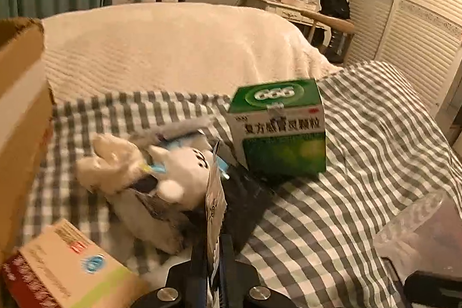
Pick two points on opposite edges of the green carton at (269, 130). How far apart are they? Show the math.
True size ≈ 8.6 cm
Opposite edges: (231, 134), (324, 125)
Apparent size = √((324 − 231)² + (134 − 125)²) = 93 px
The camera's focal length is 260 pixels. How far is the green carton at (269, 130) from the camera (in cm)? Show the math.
Depth = focal length × true size / apparent size = 260 × 8.6 / 93 = 24.0 cm
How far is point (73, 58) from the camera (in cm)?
33.9
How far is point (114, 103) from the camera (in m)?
0.304
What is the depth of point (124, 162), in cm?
21.1
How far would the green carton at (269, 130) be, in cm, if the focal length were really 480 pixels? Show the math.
Depth = focal length × true size / apparent size = 480 × 8.6 / 93 = 44.4 cm
